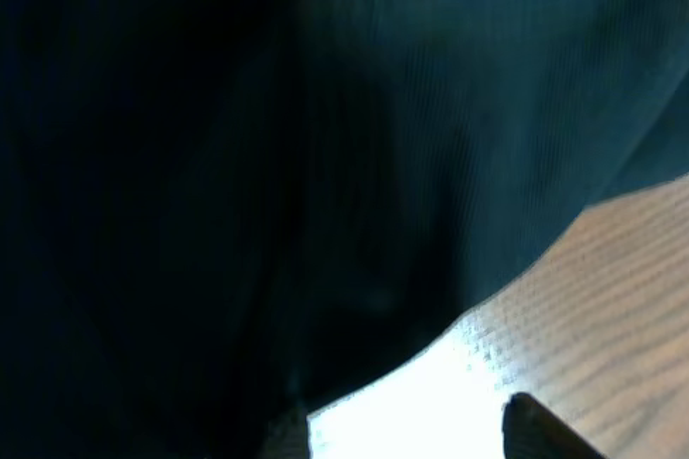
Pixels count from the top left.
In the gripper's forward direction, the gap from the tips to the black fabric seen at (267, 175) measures 0.025m.
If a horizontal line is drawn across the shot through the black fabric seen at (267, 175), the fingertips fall below it.
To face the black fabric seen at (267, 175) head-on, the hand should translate 0.029m left and 0.044m up.
